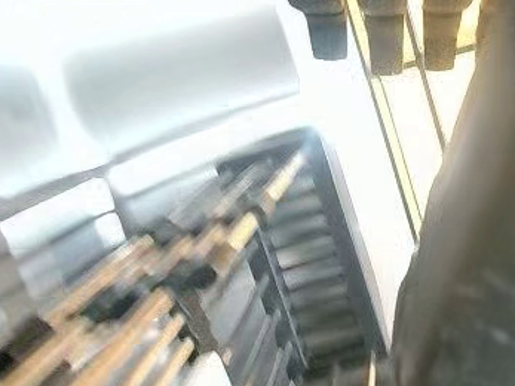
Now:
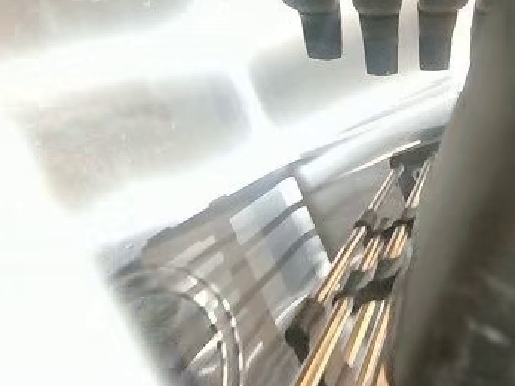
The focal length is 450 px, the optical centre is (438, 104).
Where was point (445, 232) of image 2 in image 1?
on the gripper
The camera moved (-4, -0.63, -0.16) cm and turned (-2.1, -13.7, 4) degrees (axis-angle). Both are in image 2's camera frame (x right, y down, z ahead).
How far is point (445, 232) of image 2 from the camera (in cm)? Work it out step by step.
Match in image 1: it moves with the camera, so can't triangulate
Estimated depth ≈ 6.0 cm
